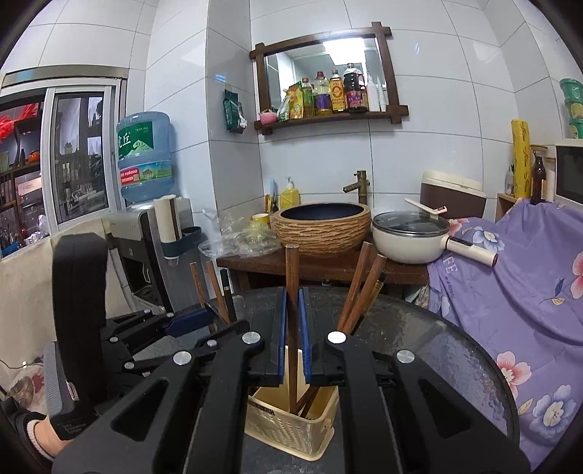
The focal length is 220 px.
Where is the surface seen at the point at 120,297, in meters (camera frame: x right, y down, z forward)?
(-0.869, 0.318, 0.861)

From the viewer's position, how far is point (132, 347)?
12.6 centimetres

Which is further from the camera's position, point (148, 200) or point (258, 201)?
point (258, 201)

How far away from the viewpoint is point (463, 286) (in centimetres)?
50.6

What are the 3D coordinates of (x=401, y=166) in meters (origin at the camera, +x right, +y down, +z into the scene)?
(0.521, -0.325, 0.932)

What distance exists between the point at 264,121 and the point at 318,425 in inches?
45.21

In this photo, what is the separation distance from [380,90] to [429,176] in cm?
44.9

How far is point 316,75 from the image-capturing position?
0.938 metres

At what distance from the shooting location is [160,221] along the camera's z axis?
73.4cm

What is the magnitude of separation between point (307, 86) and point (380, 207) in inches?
27.22

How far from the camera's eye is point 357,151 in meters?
0.992

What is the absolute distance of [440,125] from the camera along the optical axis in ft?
2.590

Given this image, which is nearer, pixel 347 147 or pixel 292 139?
pixel 347 147

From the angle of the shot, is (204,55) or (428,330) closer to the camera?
(428,330)

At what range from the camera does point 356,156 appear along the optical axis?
3.286 ft

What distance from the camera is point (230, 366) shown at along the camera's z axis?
62 mm

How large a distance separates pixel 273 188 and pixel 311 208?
27.3 cm

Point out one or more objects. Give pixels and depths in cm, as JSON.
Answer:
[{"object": "caddy", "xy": [288, 427], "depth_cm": 14.2}]
